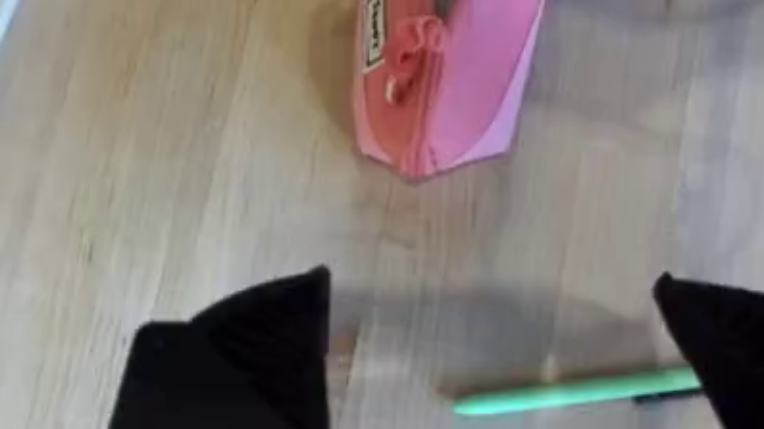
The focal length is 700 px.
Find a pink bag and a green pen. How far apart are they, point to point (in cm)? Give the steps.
Pink bag: pixel (443, 50), depth ≈ 28.6 cm
Green pen: pixel (670, 379), depth ≈ 32.6 cm
Gap in the image plane ≈ 18.0 cm
Depth gap = 32.6 - 28.6 = 4.0 cm
Straight-line distance = √(gap in the image plane² + depth gap²) = √(18.0² + 4.0²) = 18.4 cm
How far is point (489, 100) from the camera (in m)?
0.322
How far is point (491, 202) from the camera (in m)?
0.353
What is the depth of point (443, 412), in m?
0.341
